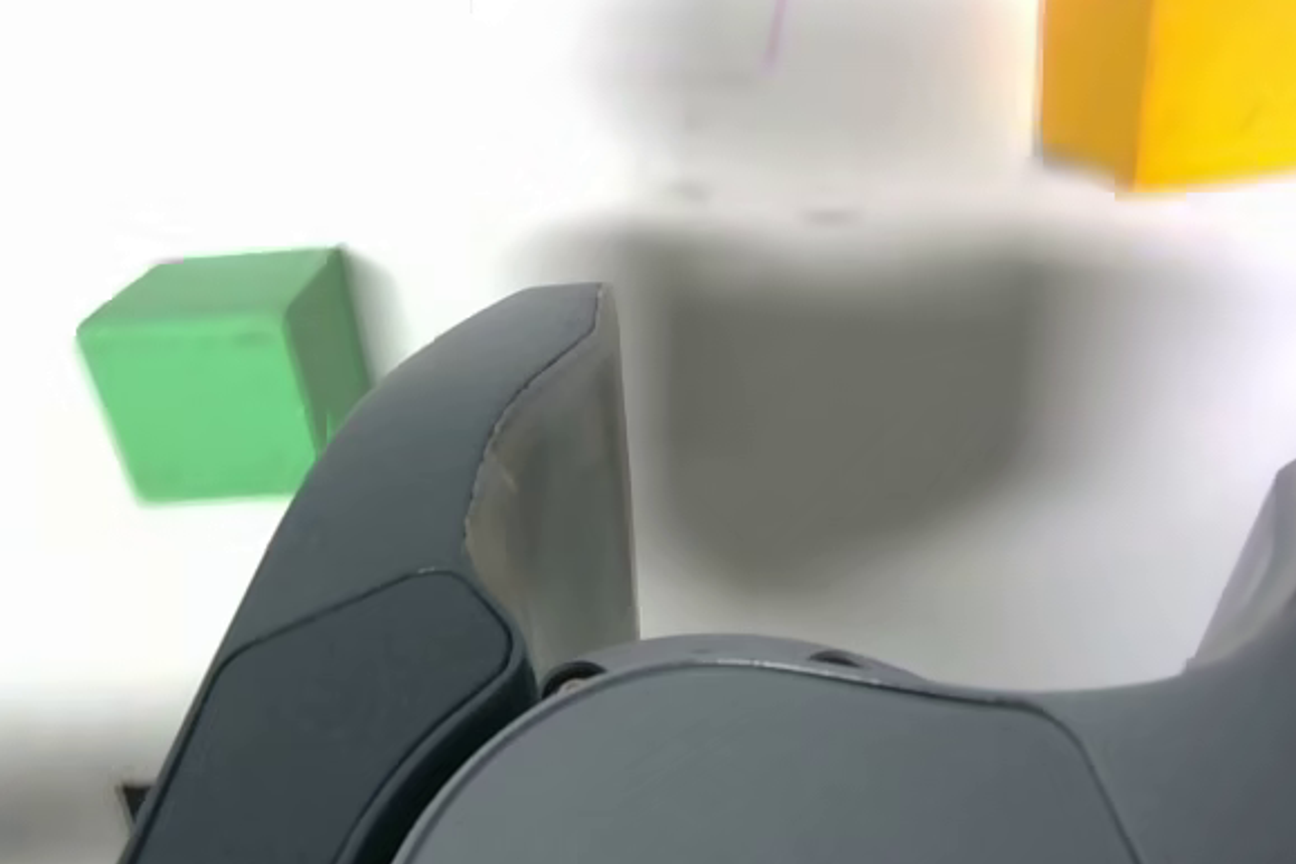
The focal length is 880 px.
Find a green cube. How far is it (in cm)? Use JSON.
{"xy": [224, 374], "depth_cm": 16.1}
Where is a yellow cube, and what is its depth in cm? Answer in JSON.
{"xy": [1194, 41], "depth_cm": 13.7}
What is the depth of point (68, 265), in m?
0.19
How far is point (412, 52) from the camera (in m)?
0.17
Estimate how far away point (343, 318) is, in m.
0.19
